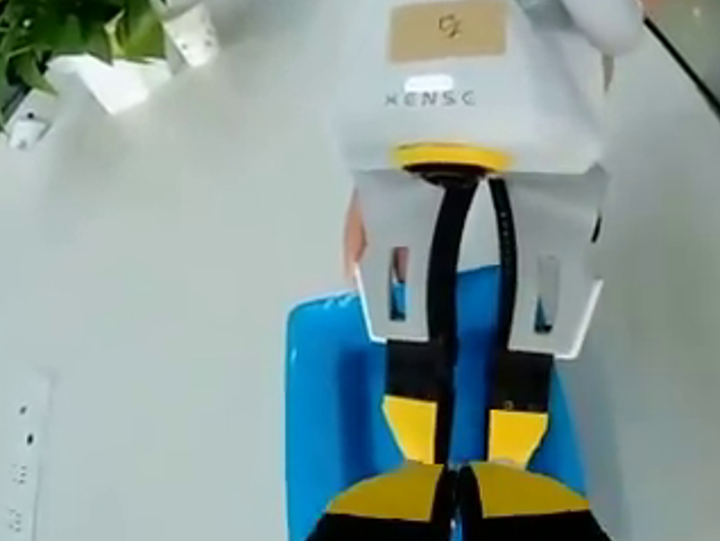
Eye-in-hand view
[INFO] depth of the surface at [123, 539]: 251 millimeters.
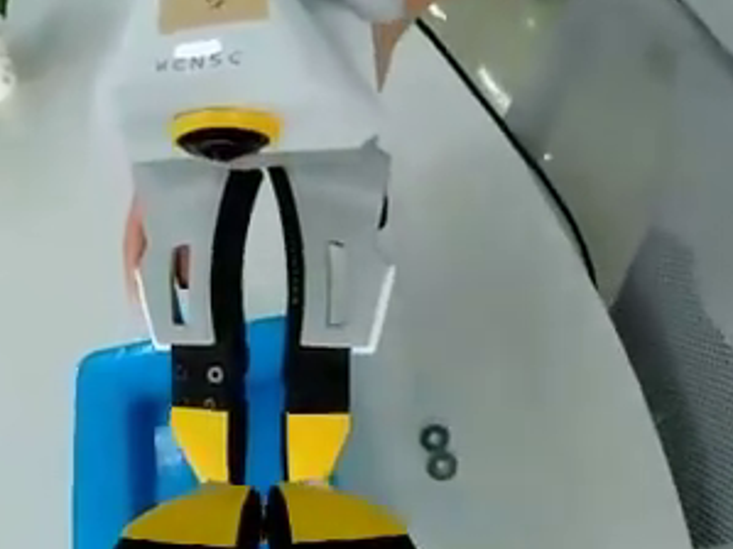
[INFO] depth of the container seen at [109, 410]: 247 millimeters.
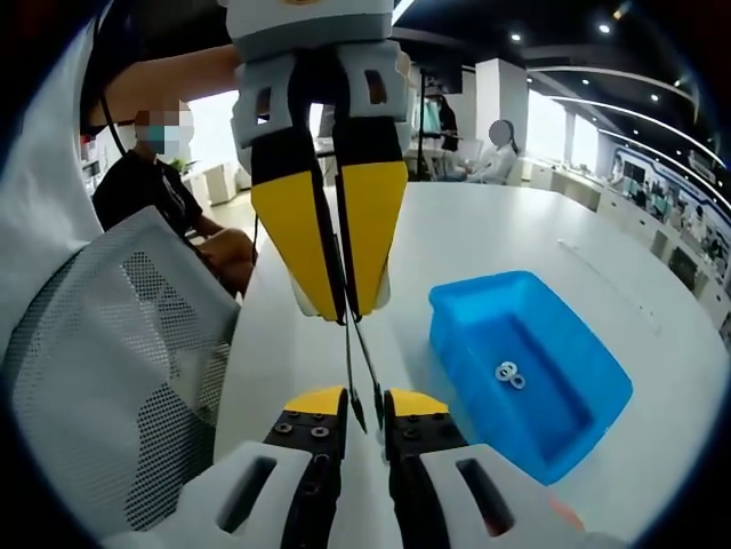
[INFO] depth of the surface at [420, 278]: 292 millimeters.
